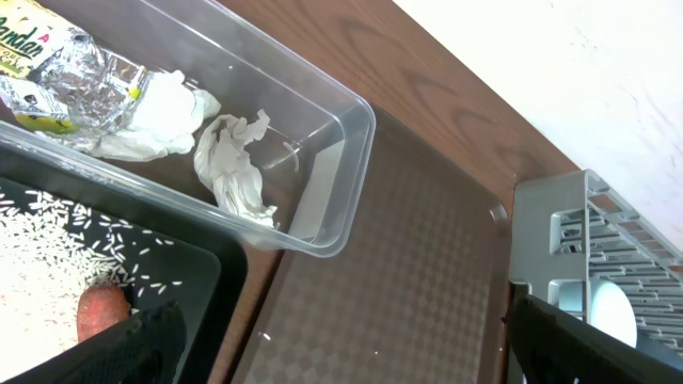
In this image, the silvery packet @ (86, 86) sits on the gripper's left.
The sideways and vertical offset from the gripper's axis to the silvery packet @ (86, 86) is 173 millimetres to the left and 35 millimetres up.
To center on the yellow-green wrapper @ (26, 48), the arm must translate left.
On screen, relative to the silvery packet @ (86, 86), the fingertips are lower.
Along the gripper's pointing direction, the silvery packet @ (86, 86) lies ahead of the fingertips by 167 millimetres.
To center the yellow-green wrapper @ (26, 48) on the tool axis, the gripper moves 214 millimetres to the left and 58 millimetres up.
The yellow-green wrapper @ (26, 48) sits 232 millimetres from the camera.
